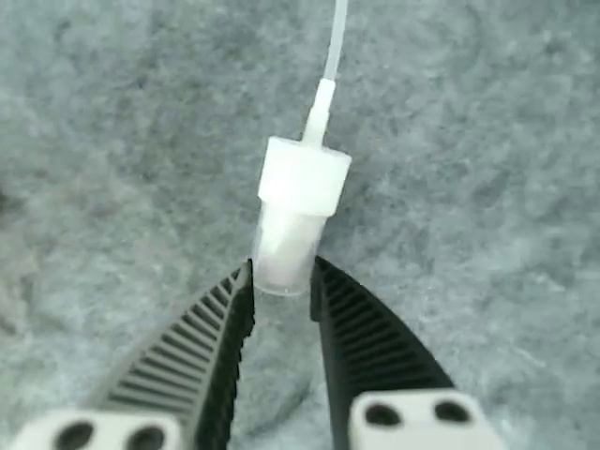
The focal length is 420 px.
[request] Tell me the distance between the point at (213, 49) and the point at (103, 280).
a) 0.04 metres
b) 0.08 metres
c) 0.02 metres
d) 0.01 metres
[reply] b)
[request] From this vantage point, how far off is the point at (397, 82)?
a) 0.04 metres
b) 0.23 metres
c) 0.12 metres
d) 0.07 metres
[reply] c)
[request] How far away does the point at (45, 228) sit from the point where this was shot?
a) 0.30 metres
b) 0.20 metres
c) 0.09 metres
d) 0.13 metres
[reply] d)
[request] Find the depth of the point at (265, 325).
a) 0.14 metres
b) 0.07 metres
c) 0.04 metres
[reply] a)
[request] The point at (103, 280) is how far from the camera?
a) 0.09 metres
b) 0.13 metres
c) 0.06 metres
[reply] b)
